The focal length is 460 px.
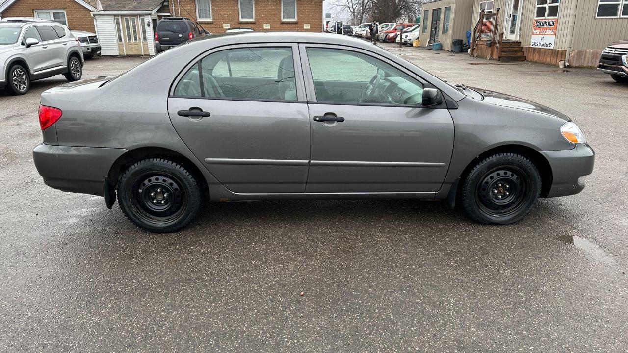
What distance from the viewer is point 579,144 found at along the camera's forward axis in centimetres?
391

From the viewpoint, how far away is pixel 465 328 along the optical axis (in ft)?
8.75

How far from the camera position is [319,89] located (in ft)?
12.1

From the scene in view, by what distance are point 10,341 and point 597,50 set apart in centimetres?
1966

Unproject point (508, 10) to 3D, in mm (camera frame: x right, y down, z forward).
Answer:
(9250, -7897, 21812)

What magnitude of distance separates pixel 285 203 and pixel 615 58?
1247cm

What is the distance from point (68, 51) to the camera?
13.4m

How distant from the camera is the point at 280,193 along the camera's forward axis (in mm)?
3850

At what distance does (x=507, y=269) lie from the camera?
10.9 feet

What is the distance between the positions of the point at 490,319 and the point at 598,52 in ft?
58.9

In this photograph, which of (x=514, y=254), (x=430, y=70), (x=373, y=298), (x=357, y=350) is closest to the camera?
(x=357, y=350)

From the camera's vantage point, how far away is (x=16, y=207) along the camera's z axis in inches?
174

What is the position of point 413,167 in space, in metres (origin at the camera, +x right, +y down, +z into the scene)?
(0.82, -0.07, 3.77)

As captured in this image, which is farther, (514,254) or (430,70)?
(430,70)

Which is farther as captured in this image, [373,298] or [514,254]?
[514,254]

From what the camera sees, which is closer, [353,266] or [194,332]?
[194,332]

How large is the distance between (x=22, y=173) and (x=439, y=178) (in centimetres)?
480

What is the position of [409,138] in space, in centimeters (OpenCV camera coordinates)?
(77, -31, 368)

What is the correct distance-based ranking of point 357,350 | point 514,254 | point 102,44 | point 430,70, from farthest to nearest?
1. point 102,44
2. point 430,70
3. point 514,254
4. point 357,350

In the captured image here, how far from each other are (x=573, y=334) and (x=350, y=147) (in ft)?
6.39

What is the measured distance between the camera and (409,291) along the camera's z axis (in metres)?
3.04

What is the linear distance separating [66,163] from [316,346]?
2491mm

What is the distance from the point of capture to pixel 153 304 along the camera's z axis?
2.90 meters
